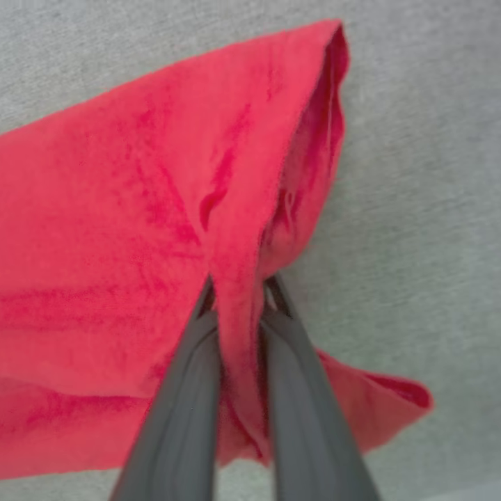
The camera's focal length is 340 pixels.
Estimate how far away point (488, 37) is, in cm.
12.5
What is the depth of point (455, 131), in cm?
12.5
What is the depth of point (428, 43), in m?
0.13
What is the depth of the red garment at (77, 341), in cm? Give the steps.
Actual size ≈ 15.0 cm
Opposite edges: (58, 112), (89, 469)
Size in the image = √((89 − 58)² + (469 − 112)²) = 358 px
Depth = focal length × actual size / size in the image = 340 × 15.0 / 358 = 14.2 cm
